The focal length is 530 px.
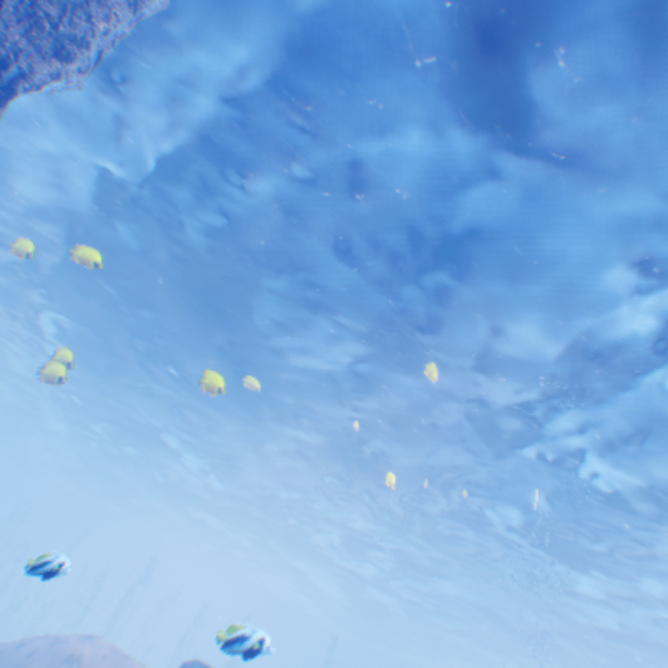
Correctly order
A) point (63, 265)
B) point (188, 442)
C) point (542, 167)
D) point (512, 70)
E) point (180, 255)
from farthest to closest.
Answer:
point (188, 442) → point (63, 265) → point (180, 255) → point (542, 167) → point (512, 70)

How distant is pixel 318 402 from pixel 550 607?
19471 millimetres

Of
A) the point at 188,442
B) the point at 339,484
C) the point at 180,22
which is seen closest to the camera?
the point at 180,22

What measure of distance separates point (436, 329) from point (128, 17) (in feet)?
30.3

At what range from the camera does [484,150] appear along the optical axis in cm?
948

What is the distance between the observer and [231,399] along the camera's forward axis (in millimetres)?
23716

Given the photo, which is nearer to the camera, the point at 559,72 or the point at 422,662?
the point at 559,72

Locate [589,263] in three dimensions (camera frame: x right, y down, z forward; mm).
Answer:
(5181, -1420, 10257)

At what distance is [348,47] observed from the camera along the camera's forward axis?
30.3 feet

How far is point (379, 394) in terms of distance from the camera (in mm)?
17940

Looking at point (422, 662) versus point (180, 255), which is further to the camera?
point (422, 662)

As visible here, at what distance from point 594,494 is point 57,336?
24159 millimetres

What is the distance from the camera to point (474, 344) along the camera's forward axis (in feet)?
45.2

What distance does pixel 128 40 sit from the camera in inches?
444

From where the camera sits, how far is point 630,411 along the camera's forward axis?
42.8ft

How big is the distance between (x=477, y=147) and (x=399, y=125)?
1517 mm

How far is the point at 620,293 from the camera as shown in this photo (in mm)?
10453

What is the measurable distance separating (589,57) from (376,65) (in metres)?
3.48

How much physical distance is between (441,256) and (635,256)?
13.2 feet

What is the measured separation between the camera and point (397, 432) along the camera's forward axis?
64.2 feet

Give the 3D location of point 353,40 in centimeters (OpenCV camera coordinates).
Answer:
(37, -494, 909)

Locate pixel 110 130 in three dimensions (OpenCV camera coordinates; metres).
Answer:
(-5.28, -4.88, 13.61)

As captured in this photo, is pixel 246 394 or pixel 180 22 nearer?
pixel 180 22
